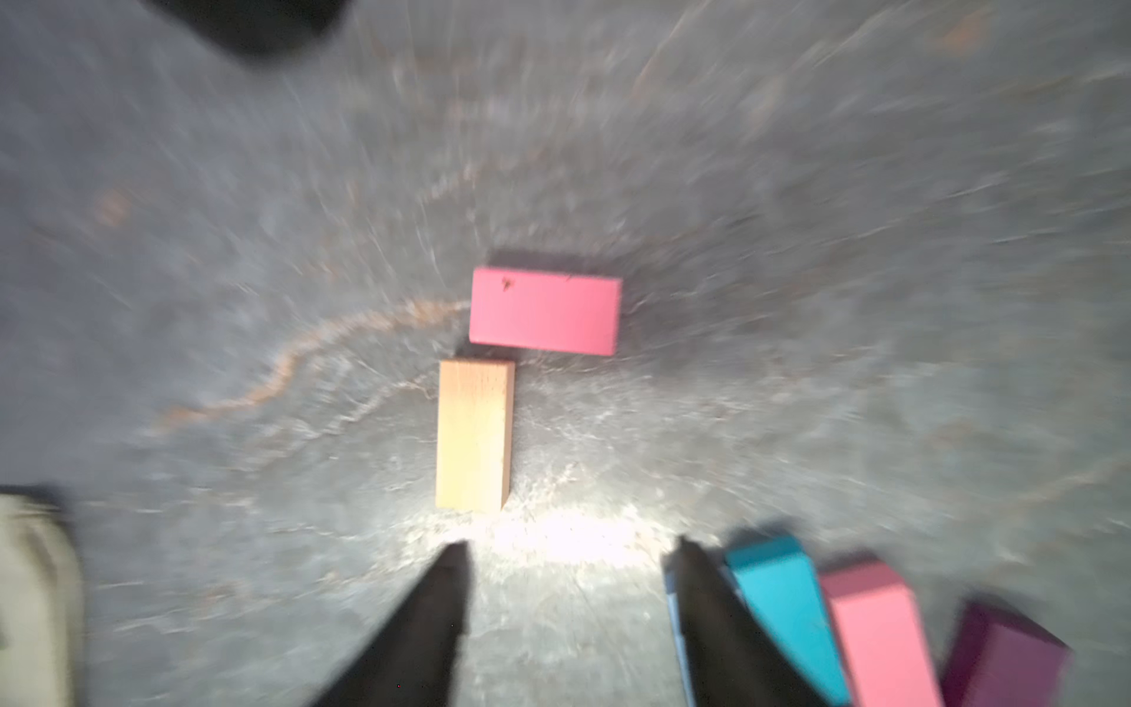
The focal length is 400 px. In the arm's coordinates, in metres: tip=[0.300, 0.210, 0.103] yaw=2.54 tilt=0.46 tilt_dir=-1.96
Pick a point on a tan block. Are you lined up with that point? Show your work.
Tan block: pixel (473, 435)
Where the gripper would land: (588, 463)
Offset right in the image ≈ -0.048 m
Offset up in the image ≈ 0.013 m
Image right, in the arm's axes = (cos(yaw), sin(yaw)) = (cos(2.54), sin(2.54)) = (-0.824, 0.566)
Image up, in the arm's axes = (-sin(yaw), cos(yaw)) = (-0.566, -0.824)
Move = offset right × image right + offset up × image up = -0.048 × (-0.824, 0.566) + 0.013 × (-0.566, -0.824) = (0.032, -0.038) m
New position = tip + move = (0.300, 0.210) + (0.032, -0.038) = (0.332, 0.172) m
Distance to move = √(0.032² + (-0.038)²) = 0.050 m
Lined up (within 0.02 m)? 0.050 ≥ 0.02, so no
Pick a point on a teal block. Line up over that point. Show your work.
Teal block: pixel (783, 612)
Where the gripper would land: (588, 463)
Offset right in the image ≈ 0.080 m
Offset up in the image ≈ -0.051 m
Image right, in the arm's axes = (cos(yaw), sin(yaw)) = (cos(2.54), sin(2.54)) = (-0.824, 0.566)
Image up, in the arm's axes = (-sin(yaw), cos(yaw)) = (-0.566, -0.824)
Move = offset right × image right + offset up × image up = 0.080 × (-0.824, 0.566) + (-0.051) × (-0.566, -0.824) = (-0.037, 0.087) m
New position = tip + move = (0.300, 0.210) + (-0.037, 0.087) = (0.263, 0.297) m
Distance to move = √((-0.037)² + 0.087²) = 0.095 m
Lined up before moving (within 0.02 m)? 0.095 ≥ 0.02, so no
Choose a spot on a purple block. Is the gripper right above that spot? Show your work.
Purple block: pixel (1003, 661)
Where the gripper would land: (588, 463)
Offset right in the image ≈ 0.162 m
Offset up in the image ≈ -0.065 m
Image right, in the arm's axes = (cos(yaw), sin(yaw)) = (cos(2.54), sin(2.54)) = (-0.824, 0.566)
Image up, in the arm's axes = (-sin(yaw), cos(yaw)) = (-0.566, -0.824)
Move = offset right × image right + offset up × image up = 0.162 × (-0.824, 0.566) + (-0.065) × (-0.566, -0.824) = (-0.097, 0.145) m
New position = tip + move = (0.300, 0.210) + (-0.097, 0.145) = (0.203, 0.355) m
Distance to move = √((-0.097)² + 0.145²) = 0.174 m
Lined up (within 0.02 m)? 0.174 ≥ 0.02, so no
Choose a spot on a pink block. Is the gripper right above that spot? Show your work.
Pink block: pixel (545, 311)
Where the gripper would land: (588, 463)
Offset right in the image ≈ -0.017 m
Offset up in the image ≈ 0.062 m
Image right, in the arm's axes = (cos(yaw), sin(yaw)) = (cos(2.54), sin(2.54)) = (-0.824, 0.566)
Image up, in the arm's axes = (-sin(yaw), cos(yaw)) = (-0.566, -0.824)
Move = offset right × image right + offset up × image up = -0.017 × (-0.824, 0.566) + 0.062 × (-0.566, -0.824) = (-0.021, -0.061) m
New position = tip + move = (0.300, 0.210) + (-0.021, -0.061) = (0.279, 0.149) m
Distance to move = √((-0.021)² + (-0.061)²) = 0.065 m
Lined up (within 0.02 m)? 0.065 ≥ 0.02, so no
